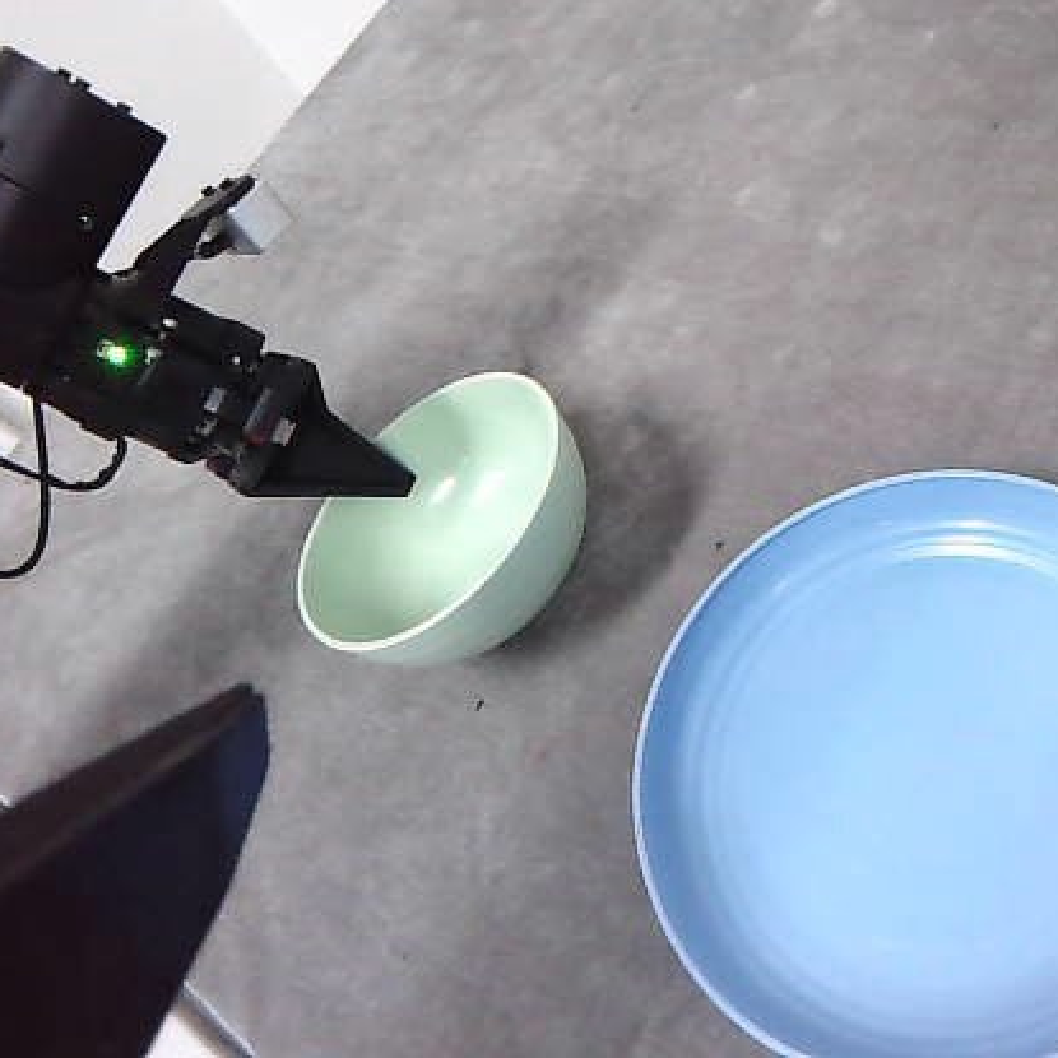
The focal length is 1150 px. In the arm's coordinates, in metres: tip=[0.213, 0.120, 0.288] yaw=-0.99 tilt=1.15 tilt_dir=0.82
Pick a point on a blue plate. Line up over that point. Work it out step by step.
Blue plate: pixel (891, 865)
Spot straight below the gripper: below the picture
Offset right in the picture: about -0.058 m
Offset up in the picture: about 0.083 m
Picture right, in the arm's axes = (cos(yaw), sin(yaw)) = (cos(-0.99), sin(-0.99)) = (0.549, -0.836)
Picture up, in the arm's axes = (-sin(yaw), cos(yaw)) = (0.836, 0.549)
Move = offset right * picture right + offset up * picture up = -0.058 * (0.549, -0.836) + 0.083 * (0.836, 0.549) = (0.038, 0.094) m
Target = tip + move = (0.213, 0.120) + (0.038, 0.094) = (0.251, 0.214) m
Distance to move = sqrt(0.038^2 + 0.094^2) = 0.101 m
Lined up already (within 0.02 m)? 0.101 >= 0.02, so no
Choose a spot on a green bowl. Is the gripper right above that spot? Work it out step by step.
Green bowl: pixel (427, 574)
Spot straight below the gripper: below the picture
Offset right in the picture: about -0.255 m
Offset up in the picture: about 0.243 m
Picture right, in the arm's axes = (cos(yaw), sin(yaw)) = (cos(-0.99), sin(-0.99)) = (0.549, -0.836)
Picture up, in the arm's axes = (-sin(yaw), cos(yaw)) = (0.836, 0.549)
Move = offset right * picture right + offset up * picture up = -0.255 * (0.549, -0.836) + 0.243 * (0.836, 0.549) = (0.063, 0.347) m
Target = tip + move = (0.213, 0.120) + (0.063, 0.347) = (0.276, 0.467) m
Distance to move = sqrt(0.063^2 + 0.347^2) = 0.353 m
Lined up (within 0.02 m)? 0.353 >= 0.02, so no
